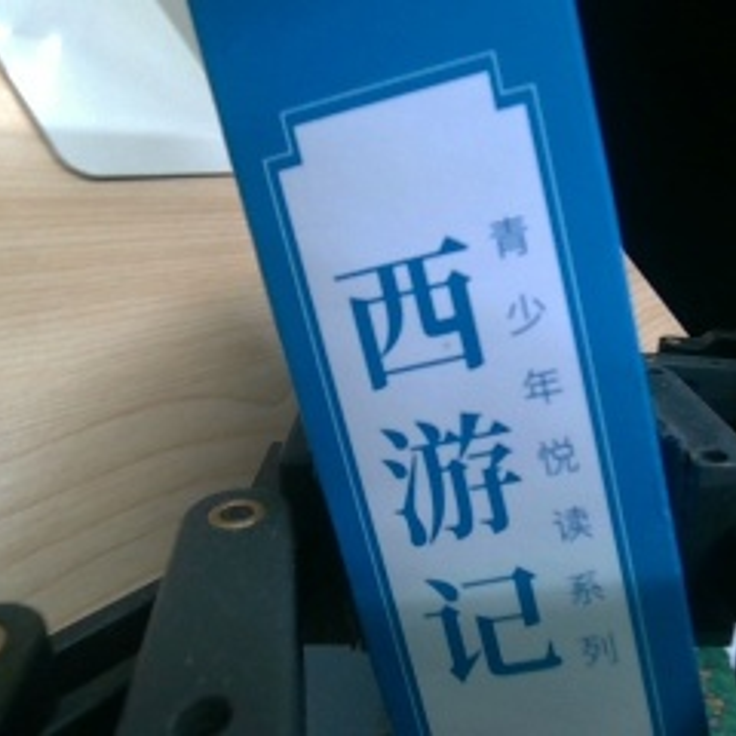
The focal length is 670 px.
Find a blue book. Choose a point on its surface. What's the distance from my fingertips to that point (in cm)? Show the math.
Where the fingertips would meet: pixel (474, 412), depth ≈ 11.4 cm
Blue book: pixel (406, 108), depth ≈ 6.0 cm
Ahead = object depth − fingertip depth = 6.0 − 11.4 = -5.4 cm
Right of the fingertips ≈ -1.1 cm
Down from the fingertips ≈ -3.1 cm
Distance = √(ahead² + right² + down²) = √((-5.4)² + (-1.1)² + (-3.1)²) = 6.3 cm
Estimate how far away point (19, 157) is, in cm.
20.3
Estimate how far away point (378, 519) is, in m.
0.070
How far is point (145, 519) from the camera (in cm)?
16.8
